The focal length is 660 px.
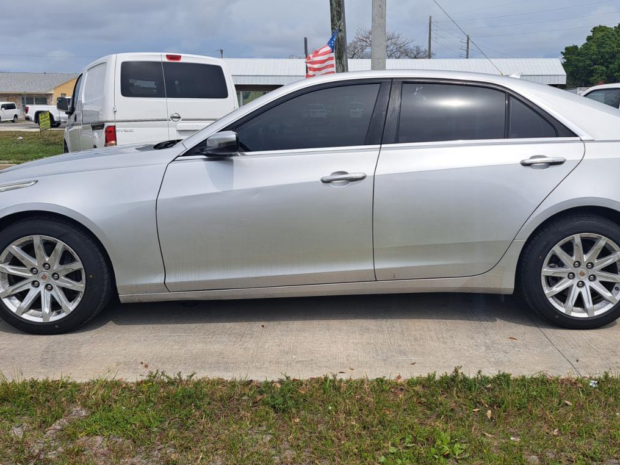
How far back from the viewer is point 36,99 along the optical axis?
77352 millimetres

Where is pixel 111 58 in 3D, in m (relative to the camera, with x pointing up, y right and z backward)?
(2.15, -2.44, -8.25)

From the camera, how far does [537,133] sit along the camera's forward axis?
4.12 metres

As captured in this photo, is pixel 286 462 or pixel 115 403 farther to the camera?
pixel 115 403

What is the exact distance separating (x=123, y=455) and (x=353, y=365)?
132 centimetres

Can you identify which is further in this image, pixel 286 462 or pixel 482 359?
pixel 482 359

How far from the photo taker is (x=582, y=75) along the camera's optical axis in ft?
250

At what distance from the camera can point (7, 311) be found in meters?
4.24

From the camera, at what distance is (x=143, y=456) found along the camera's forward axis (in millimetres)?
2849

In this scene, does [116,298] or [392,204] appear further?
[116,298]

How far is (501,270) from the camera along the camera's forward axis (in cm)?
412

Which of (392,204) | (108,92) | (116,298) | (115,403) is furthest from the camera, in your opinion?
(108,92)

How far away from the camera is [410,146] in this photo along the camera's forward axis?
4086mm

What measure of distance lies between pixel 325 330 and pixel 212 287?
765 millimetres

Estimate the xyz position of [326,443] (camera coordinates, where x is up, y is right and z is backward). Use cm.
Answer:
(-90, 7, -286)

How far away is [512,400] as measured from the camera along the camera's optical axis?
3.14 meters

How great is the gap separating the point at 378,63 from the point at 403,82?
19.7 feet

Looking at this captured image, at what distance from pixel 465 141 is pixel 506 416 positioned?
5.81ft

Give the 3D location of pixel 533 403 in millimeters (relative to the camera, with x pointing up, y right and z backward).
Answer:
(-816, 1067, -3129)

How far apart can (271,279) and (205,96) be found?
5.05m

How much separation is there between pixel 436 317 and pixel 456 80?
1.58m

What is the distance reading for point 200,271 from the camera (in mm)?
4159

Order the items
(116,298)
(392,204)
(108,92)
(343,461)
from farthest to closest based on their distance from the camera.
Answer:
(108,92) → (116,298) → (392,204) → (343,461)
